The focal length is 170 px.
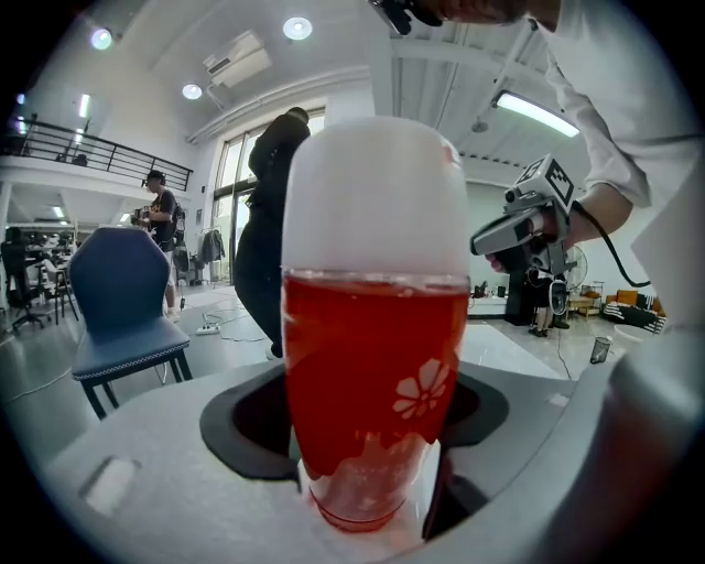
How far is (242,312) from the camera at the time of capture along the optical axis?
1.892m

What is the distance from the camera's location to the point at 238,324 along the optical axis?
1.515 m

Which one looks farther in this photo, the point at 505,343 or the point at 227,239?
the point at 227,239

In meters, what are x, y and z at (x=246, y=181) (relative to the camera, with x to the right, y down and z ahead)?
(-2.681, -2.439, 3.329)

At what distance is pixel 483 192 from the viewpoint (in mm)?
2509

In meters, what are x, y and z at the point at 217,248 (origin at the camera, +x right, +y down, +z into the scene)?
(-3.264, -0.748, 3.271)

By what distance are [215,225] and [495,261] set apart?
5.538 m

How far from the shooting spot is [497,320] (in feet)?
8.503

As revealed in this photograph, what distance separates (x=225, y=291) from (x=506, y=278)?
5.753 metres

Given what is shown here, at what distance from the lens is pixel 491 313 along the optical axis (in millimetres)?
2605

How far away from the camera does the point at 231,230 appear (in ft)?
11.487

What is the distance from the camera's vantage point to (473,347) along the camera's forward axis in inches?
13.49

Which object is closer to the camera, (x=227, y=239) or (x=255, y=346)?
(x=255, y=346)

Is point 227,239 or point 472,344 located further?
point 227,239

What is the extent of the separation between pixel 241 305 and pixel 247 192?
2.965 metres

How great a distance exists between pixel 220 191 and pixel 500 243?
562.5cm

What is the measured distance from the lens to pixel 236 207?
3484 mm
